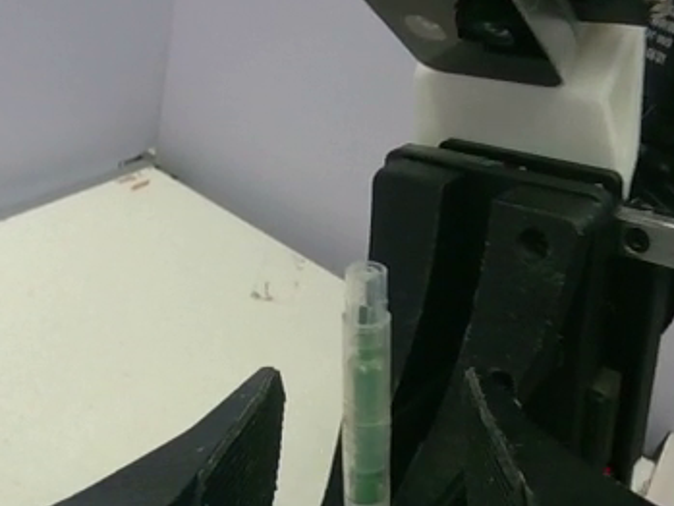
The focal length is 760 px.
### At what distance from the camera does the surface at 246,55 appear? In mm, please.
903 mm from the camera.

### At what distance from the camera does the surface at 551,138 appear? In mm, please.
173 mm from the camera.

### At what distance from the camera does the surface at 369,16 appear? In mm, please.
797 mm from the camera.

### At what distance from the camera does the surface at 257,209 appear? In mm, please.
977 mm from the camera.

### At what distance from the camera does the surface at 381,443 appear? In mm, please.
158 mm from the camera.

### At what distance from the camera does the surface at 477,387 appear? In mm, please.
125 mm from the camera.

